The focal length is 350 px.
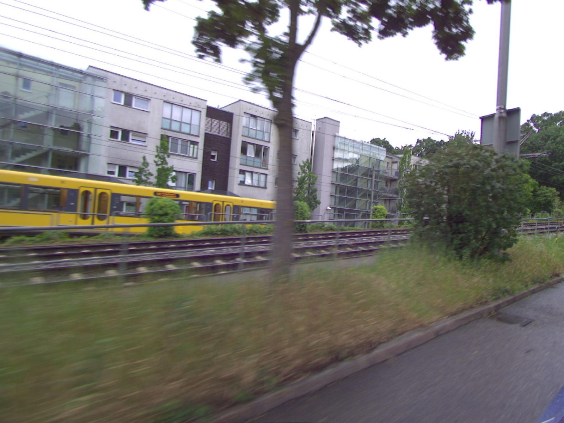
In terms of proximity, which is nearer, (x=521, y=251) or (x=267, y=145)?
(x=521, y=251)

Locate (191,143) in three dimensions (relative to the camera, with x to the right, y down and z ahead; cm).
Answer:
(-791, -574, 3107)

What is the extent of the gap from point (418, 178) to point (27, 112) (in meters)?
25.9

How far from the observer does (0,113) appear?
25473 mm

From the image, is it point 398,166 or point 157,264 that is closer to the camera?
point 157,264

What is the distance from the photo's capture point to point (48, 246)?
10.4m

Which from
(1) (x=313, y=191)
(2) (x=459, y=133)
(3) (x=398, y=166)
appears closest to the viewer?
(1) (x=313, y=191)

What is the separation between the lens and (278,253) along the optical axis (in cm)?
1064

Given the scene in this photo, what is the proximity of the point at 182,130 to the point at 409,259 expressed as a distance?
2783 cm

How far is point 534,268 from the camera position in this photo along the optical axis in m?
6.86

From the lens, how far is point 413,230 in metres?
7.34

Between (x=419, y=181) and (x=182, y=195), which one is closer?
(x=419, y=181)

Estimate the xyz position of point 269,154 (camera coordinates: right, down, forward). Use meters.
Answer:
(-1.28, -5.66, 36.03)

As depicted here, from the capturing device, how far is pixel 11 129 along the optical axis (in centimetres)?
2576

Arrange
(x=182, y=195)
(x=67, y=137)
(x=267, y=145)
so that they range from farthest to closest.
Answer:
(x=267, y=145)
(x=67, y=137)
(x=182, y=195)

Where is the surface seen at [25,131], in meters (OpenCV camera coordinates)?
(-18.61, -5.63, 26.24)

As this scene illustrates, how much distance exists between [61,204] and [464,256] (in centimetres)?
1791

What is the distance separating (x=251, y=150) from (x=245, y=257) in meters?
31.6

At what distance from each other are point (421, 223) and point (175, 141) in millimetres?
26562

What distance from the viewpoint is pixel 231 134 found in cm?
3455

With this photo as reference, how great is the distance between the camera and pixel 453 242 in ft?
21.9

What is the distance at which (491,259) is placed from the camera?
6.19m

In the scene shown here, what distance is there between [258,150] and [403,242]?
32.3m
